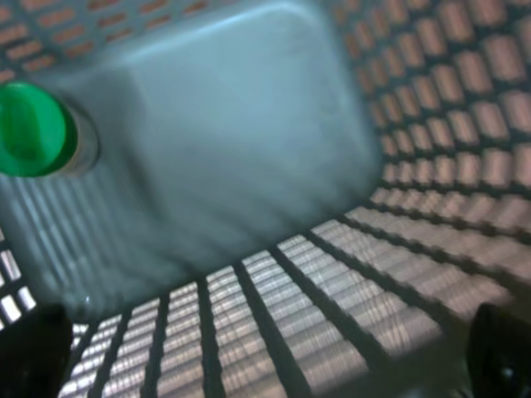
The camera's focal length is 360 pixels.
Question: Work out how far the gripper fingertips are from the round green lid at (22, 138).
1: 23.6 cm 2: 49.1 cm 3: 11.4 cm
Answer: 1

